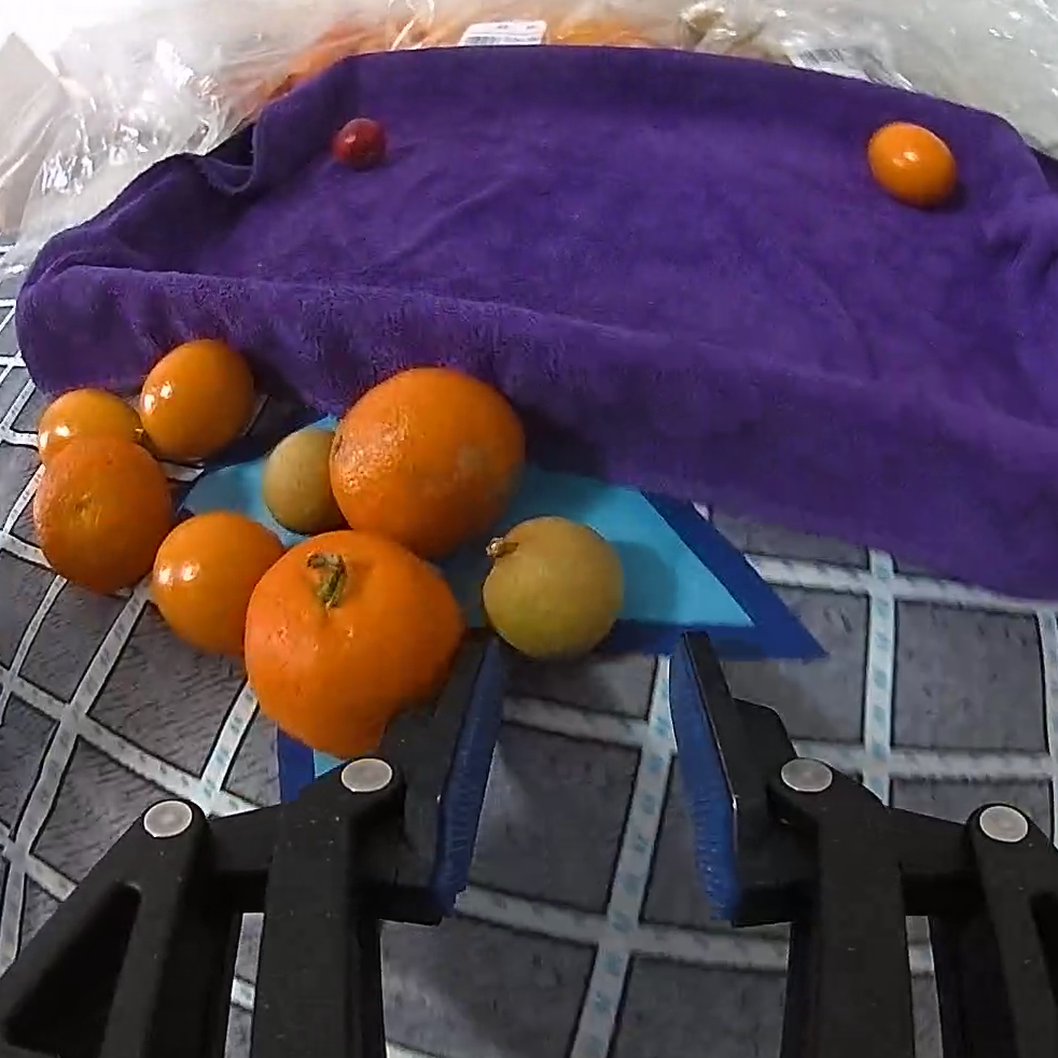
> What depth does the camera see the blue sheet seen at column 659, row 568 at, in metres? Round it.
Around 0.14 m.
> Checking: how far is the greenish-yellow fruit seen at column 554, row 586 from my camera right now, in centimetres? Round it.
Around 11 cm.
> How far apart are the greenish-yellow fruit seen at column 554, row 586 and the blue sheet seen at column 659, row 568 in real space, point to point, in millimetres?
Around 32 mm.
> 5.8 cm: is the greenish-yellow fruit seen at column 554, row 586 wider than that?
No.
